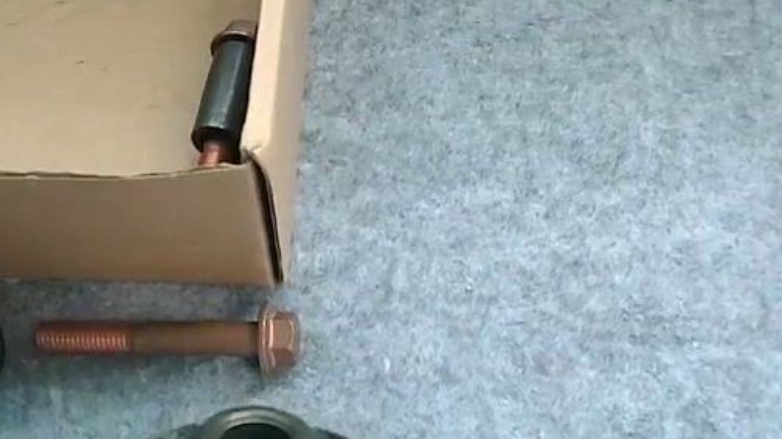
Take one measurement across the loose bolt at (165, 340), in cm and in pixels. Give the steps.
Real size ≈ 7.5 cm
Edges: (34, 340), (300, 340)
Apparent size = 300 - 34 = 266 px
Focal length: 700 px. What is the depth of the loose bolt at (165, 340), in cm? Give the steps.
Distance from the camera = focal length · real size / apparent size = 700 · 7.5 / 266 = 19.7 cm
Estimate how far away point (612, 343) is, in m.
0.20
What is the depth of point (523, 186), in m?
0.22
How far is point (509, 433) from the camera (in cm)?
19.2
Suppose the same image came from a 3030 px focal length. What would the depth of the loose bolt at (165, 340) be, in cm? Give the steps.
Distance from the camera = focal length · real size / apparent size = 3030 · 7.5 / 266 = 85.4 cm
